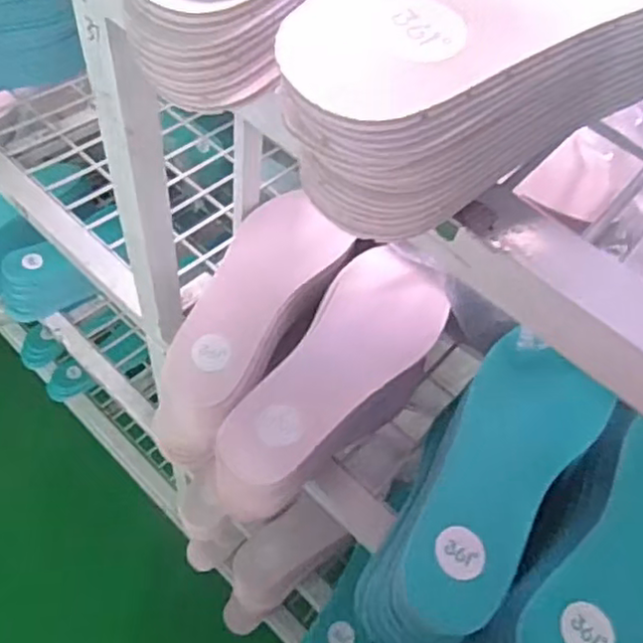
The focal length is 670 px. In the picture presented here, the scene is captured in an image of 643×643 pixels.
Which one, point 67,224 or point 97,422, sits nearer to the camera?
point 67,224

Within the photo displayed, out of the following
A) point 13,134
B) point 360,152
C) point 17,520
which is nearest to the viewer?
point 360,152

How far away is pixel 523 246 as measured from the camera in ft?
0.717

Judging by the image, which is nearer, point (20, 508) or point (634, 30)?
point (634, 30)

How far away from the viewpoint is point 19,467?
1613 millimetres

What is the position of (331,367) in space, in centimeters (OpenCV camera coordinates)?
(0.6, 3.0, 45.5)

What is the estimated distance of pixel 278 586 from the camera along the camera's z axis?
77.7 centimetres

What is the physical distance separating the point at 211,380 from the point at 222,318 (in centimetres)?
4.7

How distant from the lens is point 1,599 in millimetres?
1559

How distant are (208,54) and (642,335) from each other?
163mm

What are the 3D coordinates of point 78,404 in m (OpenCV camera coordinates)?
(-0.439, 0.148, 1.206)

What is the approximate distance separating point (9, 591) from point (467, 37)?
5.666 feet

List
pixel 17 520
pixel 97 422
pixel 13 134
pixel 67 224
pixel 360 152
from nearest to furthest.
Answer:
pixel 360 152, pixel 67 224, pixel 13 134, pixel 97 422, pixel 17 520

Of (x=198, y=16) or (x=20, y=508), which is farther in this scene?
(x=20, y=508)

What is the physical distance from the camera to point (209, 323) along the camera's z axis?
465mm

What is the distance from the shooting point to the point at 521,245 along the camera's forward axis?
0.219m

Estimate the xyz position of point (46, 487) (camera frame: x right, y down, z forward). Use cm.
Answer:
(-66.4, 39.7, 162.6)

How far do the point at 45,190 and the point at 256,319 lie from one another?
28.5cm

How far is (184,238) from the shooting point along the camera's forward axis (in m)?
0.615

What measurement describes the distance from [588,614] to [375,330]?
202mm

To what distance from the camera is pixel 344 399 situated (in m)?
0.441

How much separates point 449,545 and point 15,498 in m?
1.486

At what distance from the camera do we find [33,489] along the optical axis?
1.615 metres
